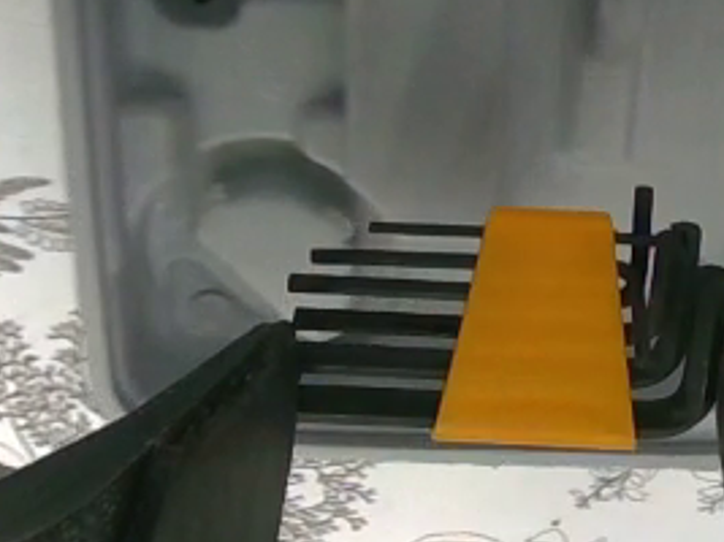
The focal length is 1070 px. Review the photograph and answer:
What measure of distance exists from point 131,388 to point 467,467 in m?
0.07

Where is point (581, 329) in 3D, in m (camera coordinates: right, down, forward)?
(0.028, 0.007, 0.135)

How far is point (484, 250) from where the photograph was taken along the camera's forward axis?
138 mm

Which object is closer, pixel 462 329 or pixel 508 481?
pixel 462 329

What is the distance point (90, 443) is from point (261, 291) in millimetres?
83

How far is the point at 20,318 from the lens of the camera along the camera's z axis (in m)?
0.21

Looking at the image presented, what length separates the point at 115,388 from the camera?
18.5 centimetres

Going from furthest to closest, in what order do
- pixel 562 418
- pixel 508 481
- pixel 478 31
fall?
1. pixel 508 481
2. pixel 478 31
3. pixel 562 418

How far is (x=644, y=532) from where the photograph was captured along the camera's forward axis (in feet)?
0.72

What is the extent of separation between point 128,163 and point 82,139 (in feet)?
0.03

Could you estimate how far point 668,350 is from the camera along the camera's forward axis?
13.9 cm

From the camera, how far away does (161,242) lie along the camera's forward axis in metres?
0.19

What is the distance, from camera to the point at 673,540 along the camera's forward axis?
0.22m

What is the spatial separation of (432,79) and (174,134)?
0.04 metres

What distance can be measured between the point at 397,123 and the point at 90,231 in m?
0.05

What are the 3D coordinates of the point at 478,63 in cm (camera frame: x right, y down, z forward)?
(1.8, -3.2, 16.1)

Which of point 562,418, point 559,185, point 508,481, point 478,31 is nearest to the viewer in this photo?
point 562,418

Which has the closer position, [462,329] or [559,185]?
[462,329]

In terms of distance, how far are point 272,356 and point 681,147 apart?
8.3cm

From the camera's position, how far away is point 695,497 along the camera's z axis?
214mm

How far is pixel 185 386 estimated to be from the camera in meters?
0.12

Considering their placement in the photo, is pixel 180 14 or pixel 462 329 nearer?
pixel 462 329

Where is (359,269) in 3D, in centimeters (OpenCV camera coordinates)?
(0.0, 0.0, 16.1)
